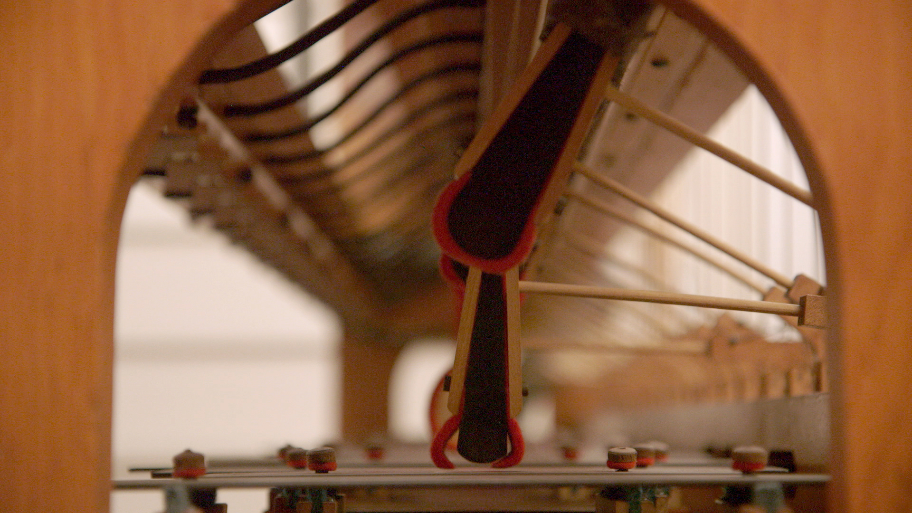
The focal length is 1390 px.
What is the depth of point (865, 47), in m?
0.452
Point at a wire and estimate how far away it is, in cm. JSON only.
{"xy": [339, 68], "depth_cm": 56.5}
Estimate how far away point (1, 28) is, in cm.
44.8
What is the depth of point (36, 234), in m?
0.441
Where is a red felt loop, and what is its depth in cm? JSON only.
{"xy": [458, 249], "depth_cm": 45.4}
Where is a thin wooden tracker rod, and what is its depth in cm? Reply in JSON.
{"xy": [659, 298], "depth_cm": 49.0}
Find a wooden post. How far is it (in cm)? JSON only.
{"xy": [365, 383], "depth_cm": 156.5}
